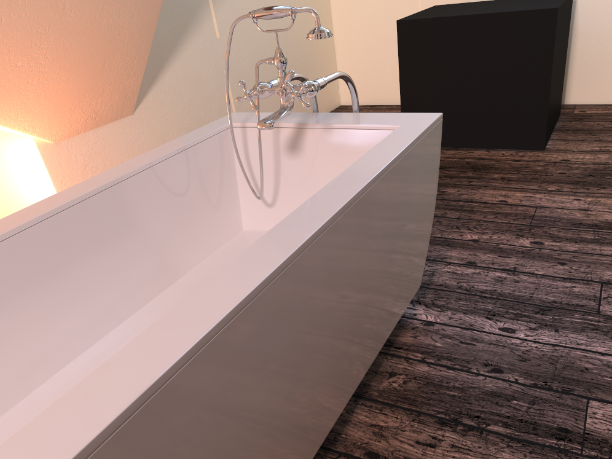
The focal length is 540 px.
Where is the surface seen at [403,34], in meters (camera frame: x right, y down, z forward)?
(0.58, -1.17, 3.31)

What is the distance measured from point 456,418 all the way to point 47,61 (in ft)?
6.19

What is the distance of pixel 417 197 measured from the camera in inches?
63.0

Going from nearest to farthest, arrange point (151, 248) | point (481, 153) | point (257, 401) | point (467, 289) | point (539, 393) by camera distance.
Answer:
point (257, 401) < point (539, 393) < point (151, 248) < point (467, 289) < point (481, 153)

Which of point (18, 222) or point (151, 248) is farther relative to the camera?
point (151, 248)

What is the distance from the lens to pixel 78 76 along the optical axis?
7.44ft

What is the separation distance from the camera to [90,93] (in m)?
2.41

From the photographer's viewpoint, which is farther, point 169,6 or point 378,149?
point 169,6

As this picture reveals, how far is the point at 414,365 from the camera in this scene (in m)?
1.66

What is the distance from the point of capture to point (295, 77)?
5.86 ft

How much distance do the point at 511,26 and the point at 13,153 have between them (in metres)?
2.61

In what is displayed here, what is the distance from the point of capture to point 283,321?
0.98m

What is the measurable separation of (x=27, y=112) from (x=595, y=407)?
2.20 meters

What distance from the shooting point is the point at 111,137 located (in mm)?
2711

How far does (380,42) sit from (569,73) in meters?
1.46

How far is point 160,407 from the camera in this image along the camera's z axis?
71cm

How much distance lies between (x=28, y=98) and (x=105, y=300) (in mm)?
1066

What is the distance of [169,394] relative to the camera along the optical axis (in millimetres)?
726

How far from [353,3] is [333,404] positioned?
3905 mm

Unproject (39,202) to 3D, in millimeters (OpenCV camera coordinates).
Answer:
(-682, -69, 1395)

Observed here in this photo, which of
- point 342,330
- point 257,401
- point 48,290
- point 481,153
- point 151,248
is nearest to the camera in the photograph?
point 257,401

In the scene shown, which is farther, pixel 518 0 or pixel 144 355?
pixel 518 0

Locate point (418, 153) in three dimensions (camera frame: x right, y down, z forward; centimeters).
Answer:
(32, -22, 155)
